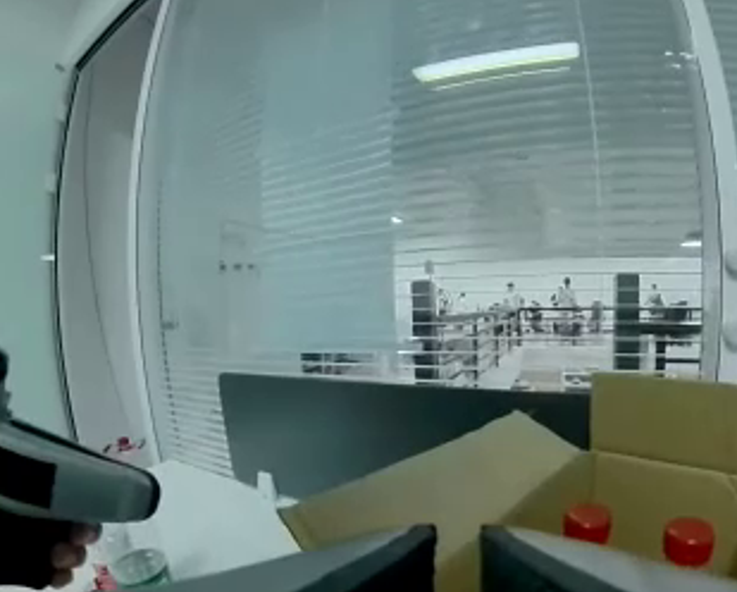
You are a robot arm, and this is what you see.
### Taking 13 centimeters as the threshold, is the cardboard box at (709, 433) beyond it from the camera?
yes

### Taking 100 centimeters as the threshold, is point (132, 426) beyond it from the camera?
yes

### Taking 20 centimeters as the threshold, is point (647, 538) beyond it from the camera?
yes

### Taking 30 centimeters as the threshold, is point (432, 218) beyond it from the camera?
yes

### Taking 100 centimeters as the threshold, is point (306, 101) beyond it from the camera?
no

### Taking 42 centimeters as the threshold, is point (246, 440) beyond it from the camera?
yes

